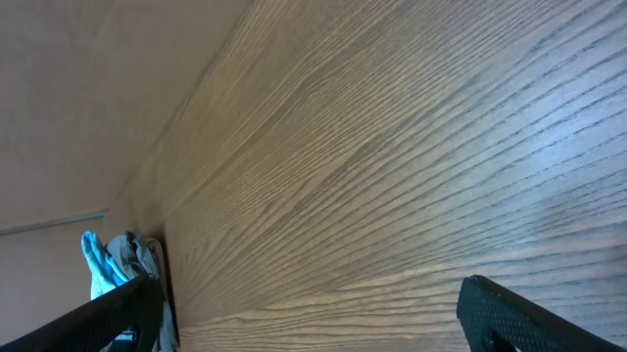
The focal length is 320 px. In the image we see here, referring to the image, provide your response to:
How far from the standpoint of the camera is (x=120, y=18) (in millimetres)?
375

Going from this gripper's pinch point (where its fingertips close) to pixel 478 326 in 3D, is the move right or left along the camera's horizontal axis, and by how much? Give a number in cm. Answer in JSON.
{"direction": "right", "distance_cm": 4.6}

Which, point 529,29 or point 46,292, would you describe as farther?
point 46,292

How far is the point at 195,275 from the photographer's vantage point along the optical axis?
555 mm

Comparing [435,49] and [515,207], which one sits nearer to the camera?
[515,207]

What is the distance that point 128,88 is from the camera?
0.490m

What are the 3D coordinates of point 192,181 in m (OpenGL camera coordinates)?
(-0.207, -0.012, -0.555)

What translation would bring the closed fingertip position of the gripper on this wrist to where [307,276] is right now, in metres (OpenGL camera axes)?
(-0.004, -0.081, -0.268)

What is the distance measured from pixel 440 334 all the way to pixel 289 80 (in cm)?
29.8

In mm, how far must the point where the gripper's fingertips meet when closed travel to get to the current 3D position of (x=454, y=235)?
190

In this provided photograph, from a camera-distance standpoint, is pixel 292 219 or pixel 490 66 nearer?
pixel 490 66

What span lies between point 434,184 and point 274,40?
0.859 ft

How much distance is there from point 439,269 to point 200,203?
40.5 cm

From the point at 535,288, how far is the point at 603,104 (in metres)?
0.123

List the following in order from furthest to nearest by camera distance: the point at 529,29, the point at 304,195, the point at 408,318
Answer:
the point at 304,195, the point at 408,318, the point at 529,29

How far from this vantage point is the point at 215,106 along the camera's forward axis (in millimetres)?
495

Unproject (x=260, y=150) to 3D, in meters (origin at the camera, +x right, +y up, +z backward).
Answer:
(-0.066, 0.032, -0.417)

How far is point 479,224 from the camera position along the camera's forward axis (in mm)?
234

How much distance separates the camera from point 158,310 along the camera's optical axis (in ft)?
0.304

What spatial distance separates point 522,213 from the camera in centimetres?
21.5

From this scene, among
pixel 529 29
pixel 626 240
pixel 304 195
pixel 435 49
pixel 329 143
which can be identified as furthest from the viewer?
pixel 304 195

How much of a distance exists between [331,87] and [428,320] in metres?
0.235

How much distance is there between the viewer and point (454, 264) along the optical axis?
24.8cm

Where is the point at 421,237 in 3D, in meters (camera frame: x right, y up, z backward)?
(0.093, -0.052, -0.266)

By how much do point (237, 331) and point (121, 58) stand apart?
42.1 cm

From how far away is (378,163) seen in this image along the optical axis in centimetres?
29.3

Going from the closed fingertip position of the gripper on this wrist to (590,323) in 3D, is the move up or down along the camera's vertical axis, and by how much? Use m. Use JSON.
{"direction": "down", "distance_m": 0.056}
